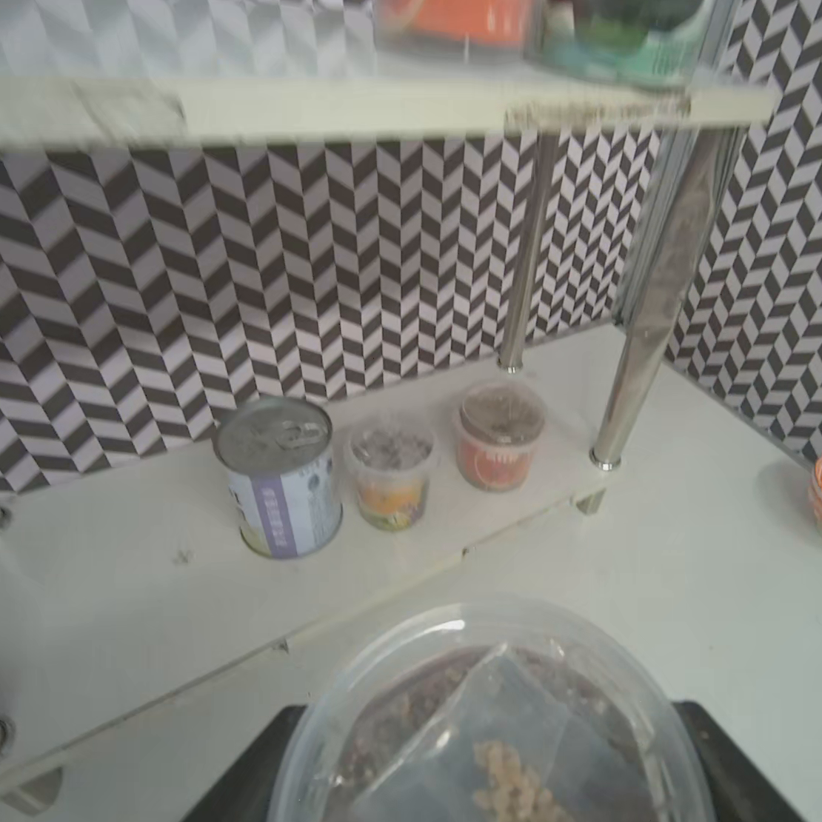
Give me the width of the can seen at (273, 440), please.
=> 6.7cm
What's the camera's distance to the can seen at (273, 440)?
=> 33.3cm
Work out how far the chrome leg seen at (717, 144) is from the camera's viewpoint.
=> 29.9cm
